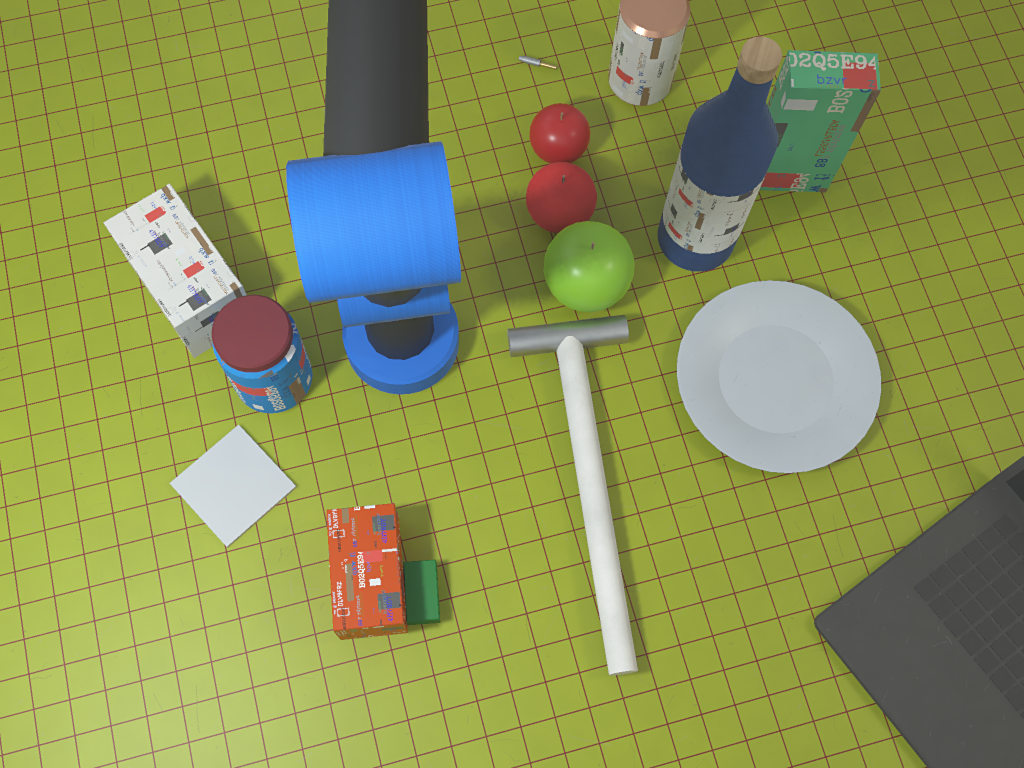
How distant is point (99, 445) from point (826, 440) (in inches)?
25.97

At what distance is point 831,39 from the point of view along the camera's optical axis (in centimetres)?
127.0

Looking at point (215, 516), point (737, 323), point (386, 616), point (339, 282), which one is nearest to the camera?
point (339, 282)

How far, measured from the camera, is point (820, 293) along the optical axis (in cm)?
115.5

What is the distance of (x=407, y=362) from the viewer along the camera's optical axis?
1.10 meters

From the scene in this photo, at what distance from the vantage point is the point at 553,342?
1.12 m

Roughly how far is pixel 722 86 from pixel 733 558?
487 millimetres

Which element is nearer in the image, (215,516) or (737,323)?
(215,516)

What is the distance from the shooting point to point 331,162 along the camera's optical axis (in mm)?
674

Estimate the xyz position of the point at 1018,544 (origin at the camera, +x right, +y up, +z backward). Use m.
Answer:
(0.448, -0.142, -1.080)

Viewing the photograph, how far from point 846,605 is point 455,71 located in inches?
25.44

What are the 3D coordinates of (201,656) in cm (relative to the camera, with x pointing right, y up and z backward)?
(-26.6, -23.3, -104.6)

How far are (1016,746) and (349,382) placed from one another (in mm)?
658

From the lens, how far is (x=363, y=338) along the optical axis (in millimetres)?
1110

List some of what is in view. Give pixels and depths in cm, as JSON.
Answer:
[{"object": "block", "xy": [421, 592], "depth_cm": 104.7}, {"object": "box", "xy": [176, 264], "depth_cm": 108.5}]

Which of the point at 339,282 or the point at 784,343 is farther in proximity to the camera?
the point at 784,343

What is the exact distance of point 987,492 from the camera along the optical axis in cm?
109.7

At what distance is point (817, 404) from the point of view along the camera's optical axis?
113.0 cm
